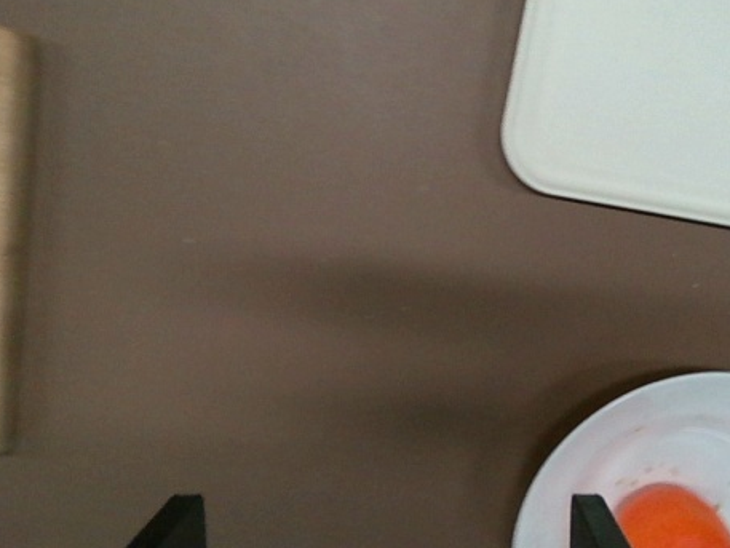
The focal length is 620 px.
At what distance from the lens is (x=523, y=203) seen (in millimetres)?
347

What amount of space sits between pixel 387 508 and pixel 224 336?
0.148m

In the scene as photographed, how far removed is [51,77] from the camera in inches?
13.41

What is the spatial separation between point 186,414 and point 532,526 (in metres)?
0.220

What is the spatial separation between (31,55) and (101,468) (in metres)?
0.235

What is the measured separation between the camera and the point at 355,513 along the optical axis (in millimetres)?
390

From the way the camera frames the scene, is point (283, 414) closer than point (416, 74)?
No

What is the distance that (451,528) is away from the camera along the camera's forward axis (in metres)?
0.391

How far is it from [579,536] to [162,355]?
0.944 feet

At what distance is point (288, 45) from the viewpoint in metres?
0.333

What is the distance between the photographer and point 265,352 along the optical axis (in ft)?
1.211

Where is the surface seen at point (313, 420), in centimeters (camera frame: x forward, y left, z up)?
(37.7, 3.0, -8.8)

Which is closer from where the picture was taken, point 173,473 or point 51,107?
point 51,107

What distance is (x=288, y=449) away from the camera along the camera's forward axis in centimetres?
38.1

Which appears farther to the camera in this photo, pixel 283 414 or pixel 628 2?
pixel 283 414

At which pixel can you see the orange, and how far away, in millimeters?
[678, 529], 340 millimeters

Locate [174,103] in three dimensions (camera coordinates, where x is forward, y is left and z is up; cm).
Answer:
(34.1, 10.1, 9.1)

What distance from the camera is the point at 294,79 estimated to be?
0.337 meters
